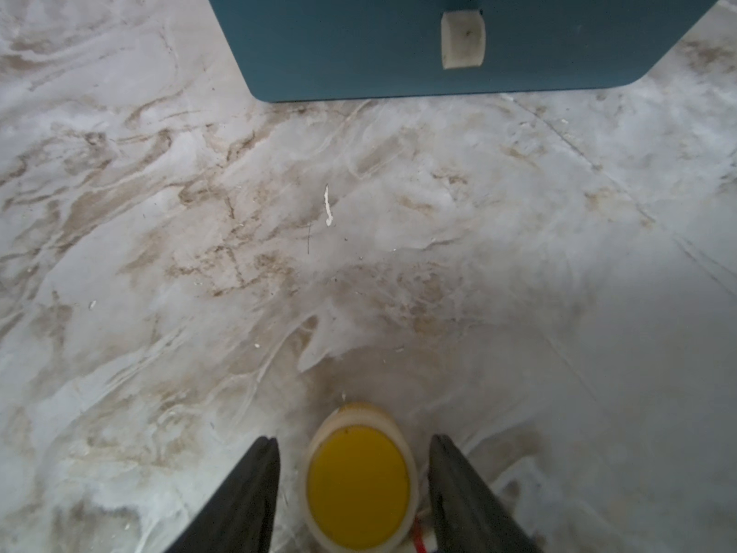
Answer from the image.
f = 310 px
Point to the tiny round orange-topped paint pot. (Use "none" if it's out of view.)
(359, 484)
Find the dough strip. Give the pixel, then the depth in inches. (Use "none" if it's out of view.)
none
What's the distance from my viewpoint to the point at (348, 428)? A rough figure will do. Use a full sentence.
From the lens, the point at (348, 428) is about 4 inches away.
